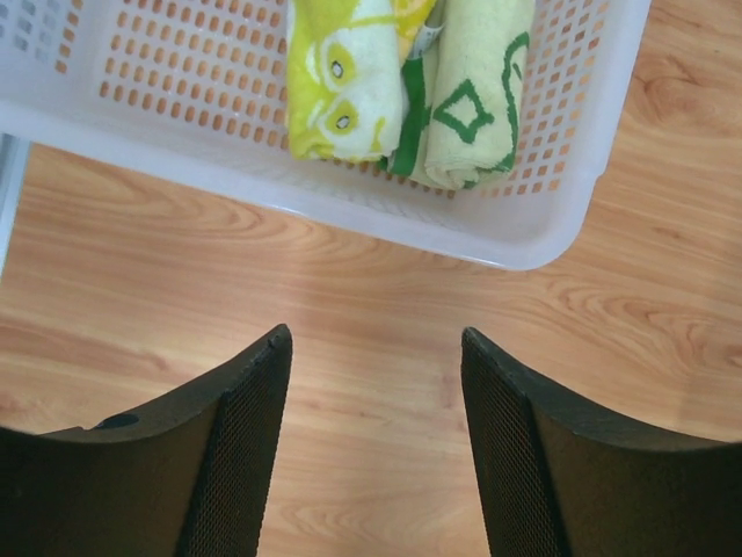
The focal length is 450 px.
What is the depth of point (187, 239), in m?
0.32
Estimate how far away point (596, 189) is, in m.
0.35
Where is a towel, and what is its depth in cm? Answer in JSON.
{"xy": [343, 80], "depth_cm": 26.6}
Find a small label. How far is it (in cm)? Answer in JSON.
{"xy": [426, 37], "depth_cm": 28.0}
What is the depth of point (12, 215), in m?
0.30
